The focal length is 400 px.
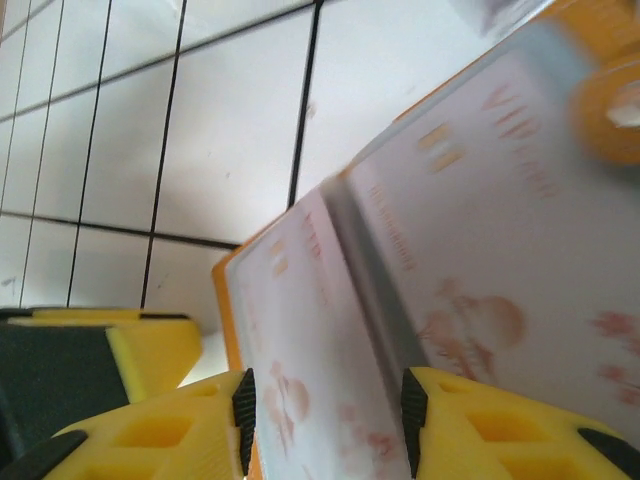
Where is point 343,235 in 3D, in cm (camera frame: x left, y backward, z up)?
(-0.8, -12.5, 0.3)

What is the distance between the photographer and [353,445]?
113 millimetres

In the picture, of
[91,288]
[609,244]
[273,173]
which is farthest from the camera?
[91,288]

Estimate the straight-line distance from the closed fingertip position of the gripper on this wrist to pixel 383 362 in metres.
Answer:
0.02

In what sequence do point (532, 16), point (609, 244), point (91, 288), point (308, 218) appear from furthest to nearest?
1. point (91, 288)
2. point (308, 218)
3. point (532, 16)
4. point (609, 244)

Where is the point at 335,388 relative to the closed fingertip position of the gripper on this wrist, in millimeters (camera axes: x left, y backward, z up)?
(-3, -26, -9)

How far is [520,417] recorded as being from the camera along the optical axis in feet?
0.22

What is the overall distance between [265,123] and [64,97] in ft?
0.83

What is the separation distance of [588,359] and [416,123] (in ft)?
0.24

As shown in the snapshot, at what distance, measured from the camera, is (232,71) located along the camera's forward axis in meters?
0.18

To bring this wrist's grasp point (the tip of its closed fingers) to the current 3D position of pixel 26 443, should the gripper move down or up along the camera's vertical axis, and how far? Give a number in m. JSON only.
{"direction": "down", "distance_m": 0.024}

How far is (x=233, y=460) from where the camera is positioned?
0.250 ft

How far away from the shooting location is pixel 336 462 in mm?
117

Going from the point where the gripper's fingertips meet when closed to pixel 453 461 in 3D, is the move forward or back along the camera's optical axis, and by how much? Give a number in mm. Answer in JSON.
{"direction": "back", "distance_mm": 32}

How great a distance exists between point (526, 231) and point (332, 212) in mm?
58

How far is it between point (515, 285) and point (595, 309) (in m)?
0.02

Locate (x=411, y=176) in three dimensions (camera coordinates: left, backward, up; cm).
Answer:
(-2.6, -11.3, 1.9)

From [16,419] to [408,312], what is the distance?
118 millimetres

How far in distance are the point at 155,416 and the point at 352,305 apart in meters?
0.06

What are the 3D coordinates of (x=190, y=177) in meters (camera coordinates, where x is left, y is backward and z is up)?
(0.064, -0.197, 0.033)

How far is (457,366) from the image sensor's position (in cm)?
9.9

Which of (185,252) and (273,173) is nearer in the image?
(273,173)

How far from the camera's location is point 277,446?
0.436 ft

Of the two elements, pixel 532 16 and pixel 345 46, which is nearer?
pixel 532 16

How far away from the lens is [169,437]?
0.07 metres

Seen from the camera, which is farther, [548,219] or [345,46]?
[345,46]

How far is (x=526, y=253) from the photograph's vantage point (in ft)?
0.30
